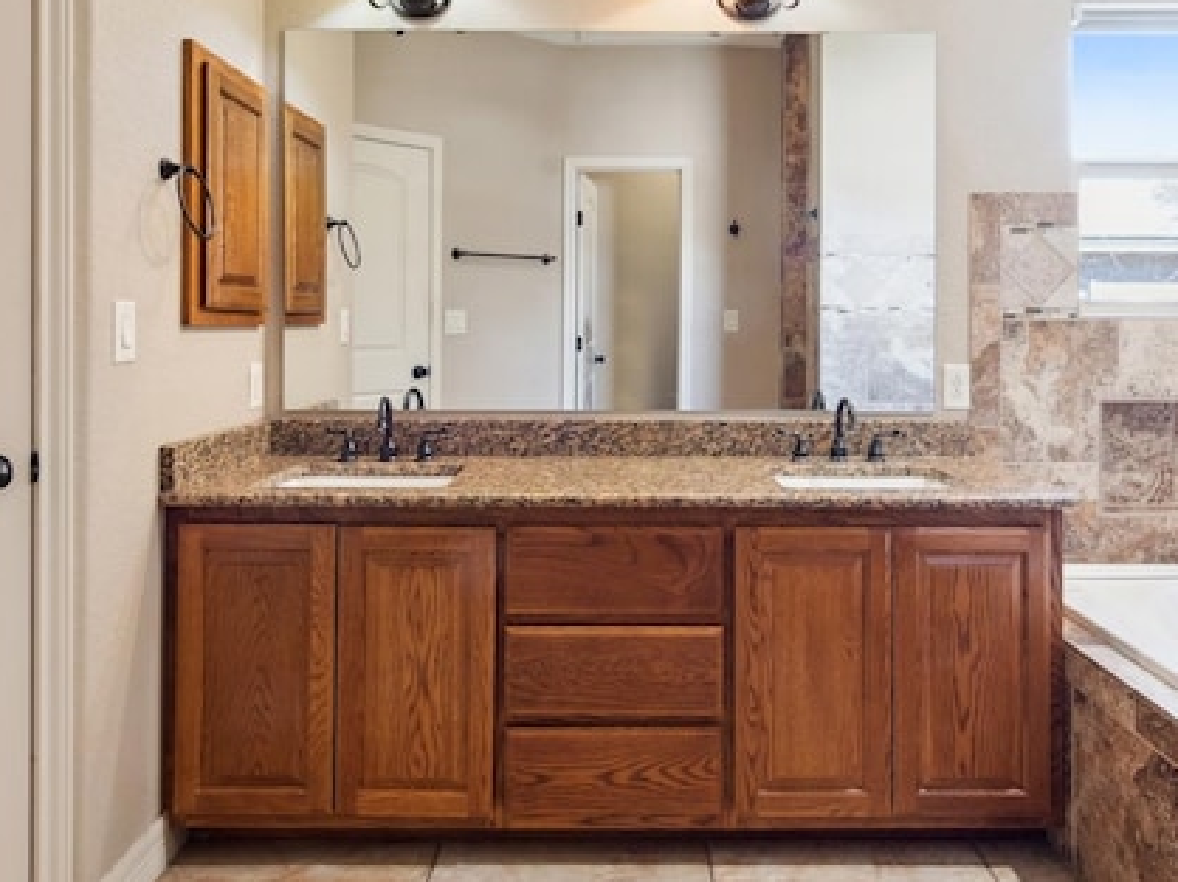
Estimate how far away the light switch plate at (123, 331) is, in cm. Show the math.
Edge pixels: (125, 299), (124, 362)
True size ≈ 12.8 cm
Apparent size = √((125 − 124)² + (362 − 299)²) = 63 px
Focal length ≈ 890 px
Distance from the camera = focal length × true size / apparent size = 890 × 12.8 / 63 = 180.8 cm
